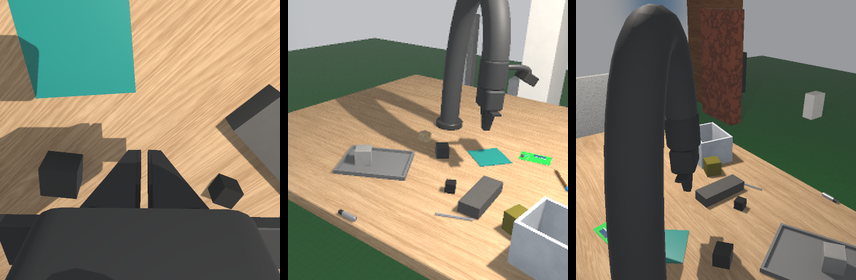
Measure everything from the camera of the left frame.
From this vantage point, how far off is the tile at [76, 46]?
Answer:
Approximately 0.217 metres.
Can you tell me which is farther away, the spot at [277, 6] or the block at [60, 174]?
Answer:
The block at [60, 174].
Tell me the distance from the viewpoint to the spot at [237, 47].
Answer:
Approximately 0.220 metres.
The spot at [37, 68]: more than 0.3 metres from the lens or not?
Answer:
No.
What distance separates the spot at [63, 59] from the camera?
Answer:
Approximately 0.223 metres.
